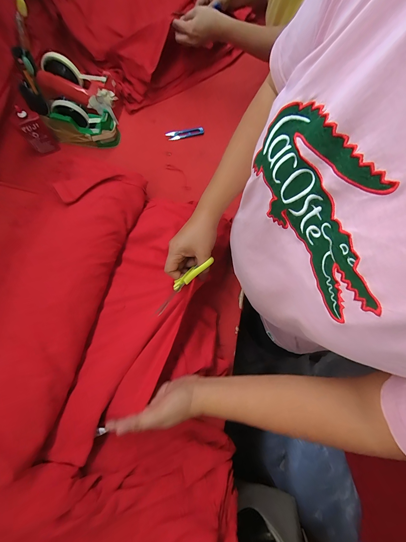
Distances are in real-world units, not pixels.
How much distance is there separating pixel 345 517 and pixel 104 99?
1.211 m

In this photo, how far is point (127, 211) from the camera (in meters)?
0.507

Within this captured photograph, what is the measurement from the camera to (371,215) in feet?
0.585

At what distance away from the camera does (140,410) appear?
15.79 inches

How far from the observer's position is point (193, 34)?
0.582 metres

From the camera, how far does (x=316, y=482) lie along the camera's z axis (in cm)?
67.0

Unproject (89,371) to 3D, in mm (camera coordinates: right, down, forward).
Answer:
(-210, 186, 440)

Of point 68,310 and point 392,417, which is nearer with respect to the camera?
point 392,417

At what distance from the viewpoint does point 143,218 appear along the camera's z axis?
1.730 ft

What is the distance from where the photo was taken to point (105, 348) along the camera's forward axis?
451 mm

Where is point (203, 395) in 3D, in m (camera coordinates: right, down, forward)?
(0.001, 0.190, 0.362)

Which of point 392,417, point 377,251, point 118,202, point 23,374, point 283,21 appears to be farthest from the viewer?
point 283,21

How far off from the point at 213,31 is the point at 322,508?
4.125 ft

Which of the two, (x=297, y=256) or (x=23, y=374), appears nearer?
(x=297, y=256)

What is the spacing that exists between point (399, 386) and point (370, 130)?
246mm

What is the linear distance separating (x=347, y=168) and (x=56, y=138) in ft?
2.256

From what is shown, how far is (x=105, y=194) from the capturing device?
0.486 meters

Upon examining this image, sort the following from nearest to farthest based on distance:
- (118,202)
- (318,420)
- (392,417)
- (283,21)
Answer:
(392,417)
(318,420)
(118,202)
(283,21)

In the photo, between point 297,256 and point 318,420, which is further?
point 318,420

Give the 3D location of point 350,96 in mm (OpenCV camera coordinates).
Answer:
(105, -125, 170)

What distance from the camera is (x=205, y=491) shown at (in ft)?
1.393

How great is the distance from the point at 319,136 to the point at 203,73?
71.8cm

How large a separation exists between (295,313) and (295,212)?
0.118m
